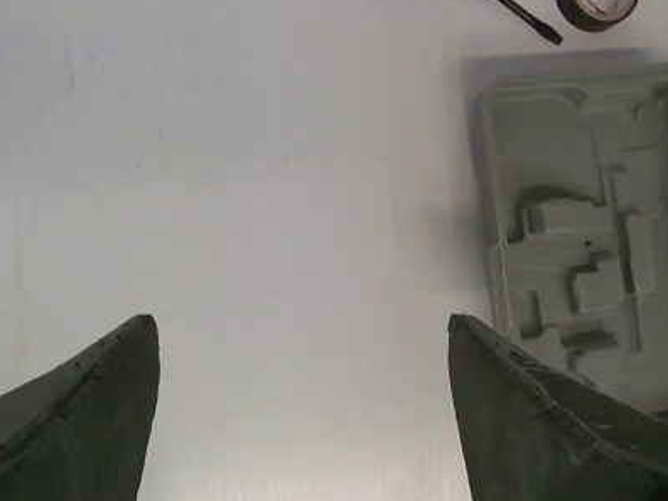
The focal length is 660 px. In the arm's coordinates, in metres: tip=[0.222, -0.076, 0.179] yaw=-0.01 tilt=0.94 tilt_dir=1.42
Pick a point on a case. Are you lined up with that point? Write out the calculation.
Case: at (646, 198)
Where the gripper would land if lowered straight down: (242, 307)
Gap right in the picture ≈ 0.216 m
Gap up in the picture ≈ 0.055 m
Picture right, in the arm's axes = (cos(yaw), sin(yaw)) = (cos(-0.01), sin(-0.01)) = (1.000, -0.010)
Picture up, in the arm's axes = (-sin(yaw), cos(yaw)) = (0.010, 1.000)
Move = gap right × picture right + gap up × picture up = 0.216 × (1.000, -0.010) + 0.055 × (0.010, 1.000) = (0.217, 0.053) m
Target = tip + move = (0.222, -0.076) + (0.217, 0.053) = (0.439, -0.023) m
Length of the move = √(0.217² + 0.053²) = 0.223 m
Lined up (within 0.02 m)? 0.223 ≥ 0.02, so no
